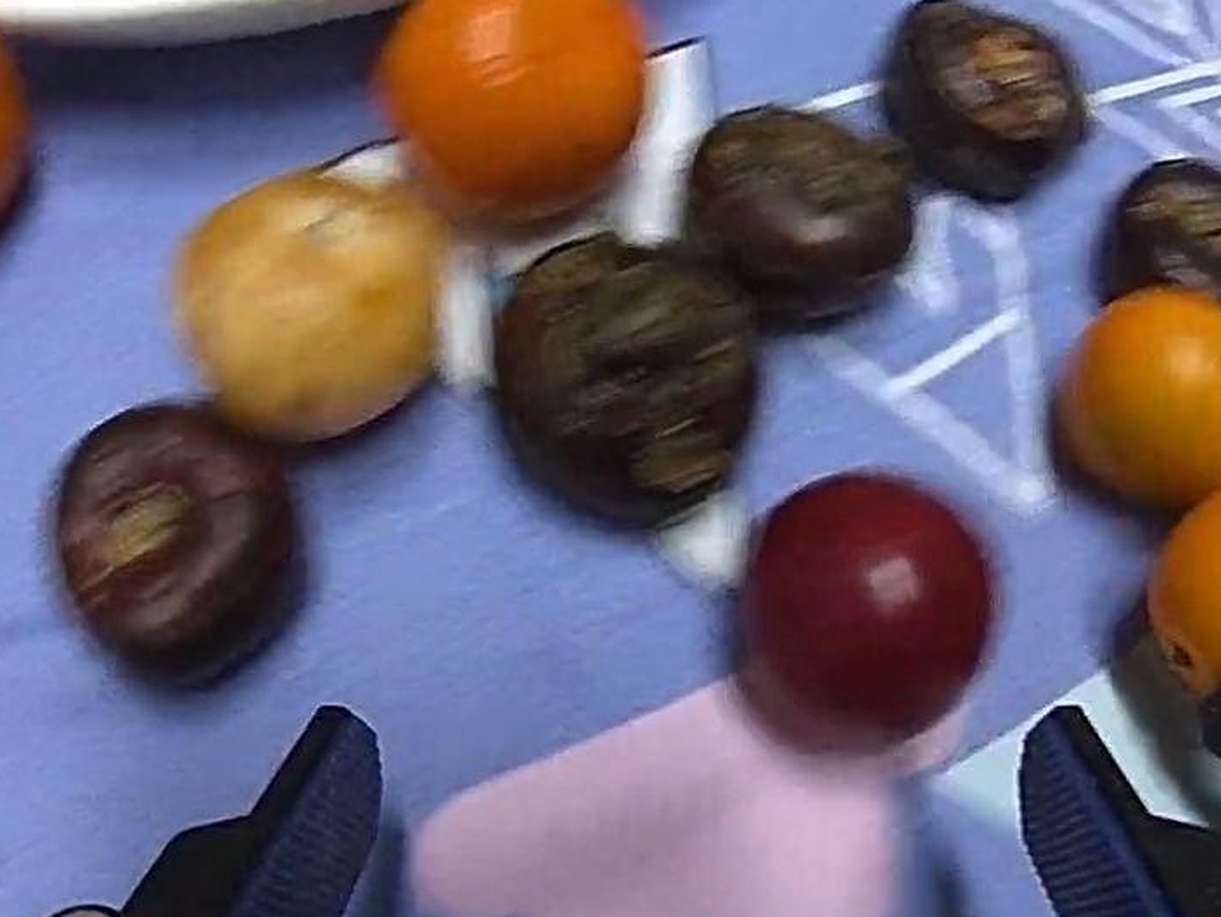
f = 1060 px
Q: If this photo were rotated 360 degrees, which side would the dark red plum be on, right or left?
A: right
Q: Could the gripper sweep through the whole left half of the photo and hit the dark red plum?
A: no
